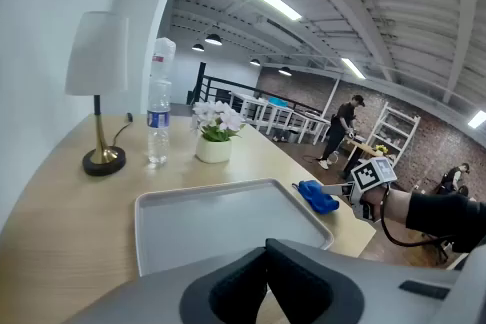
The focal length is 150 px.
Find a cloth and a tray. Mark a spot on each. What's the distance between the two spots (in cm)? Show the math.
Cloth: pixel (319, 197), depth ≈ 45.4 cm
Tray: pixel (225, 214), depth ≈ 32.4 cm
Gap in the image plane ≈ 25.9 cm
Depth gap = 45.4 - 32.4 = 13.0 cm
Straight-line distance = √(gap in the image plane² + depth gap²) = √(25.9² + 13.0²) = 29.0 cm
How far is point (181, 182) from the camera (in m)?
0.38
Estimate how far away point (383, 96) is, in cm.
369.8
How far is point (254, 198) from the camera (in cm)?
40.1
